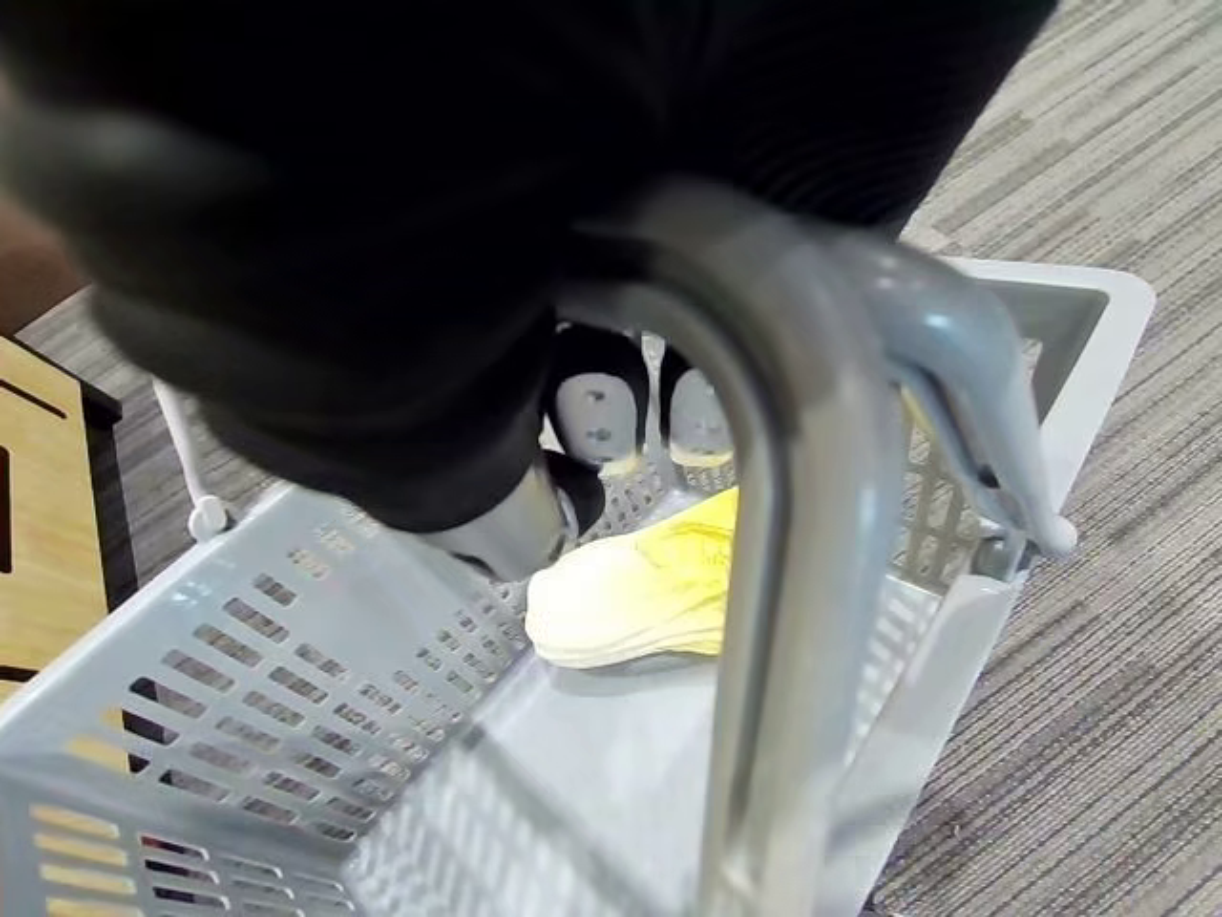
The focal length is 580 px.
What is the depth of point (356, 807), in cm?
33.5
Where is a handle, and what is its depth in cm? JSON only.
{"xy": [757, 304], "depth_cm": 5.9}
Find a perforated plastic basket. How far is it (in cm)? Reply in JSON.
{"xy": [316, 725], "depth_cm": 30.1}
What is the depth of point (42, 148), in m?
0.044
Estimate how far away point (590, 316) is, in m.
0.071
